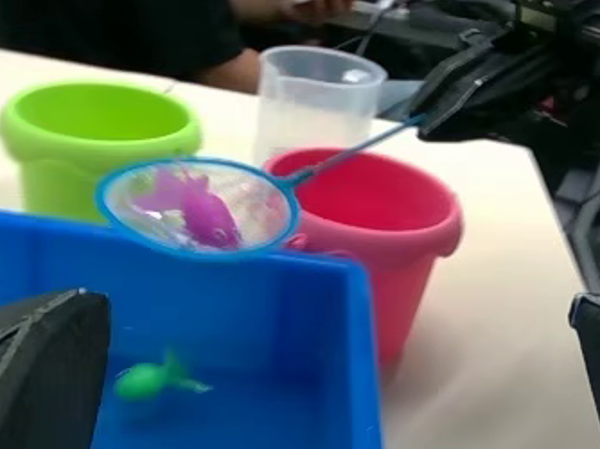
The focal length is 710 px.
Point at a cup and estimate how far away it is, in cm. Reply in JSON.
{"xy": [90, 146], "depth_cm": 34.3}
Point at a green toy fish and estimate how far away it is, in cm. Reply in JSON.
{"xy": [146, 379], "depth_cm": 31.1}
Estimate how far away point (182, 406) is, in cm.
33.0
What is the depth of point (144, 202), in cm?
29.9
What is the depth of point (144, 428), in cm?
31.5
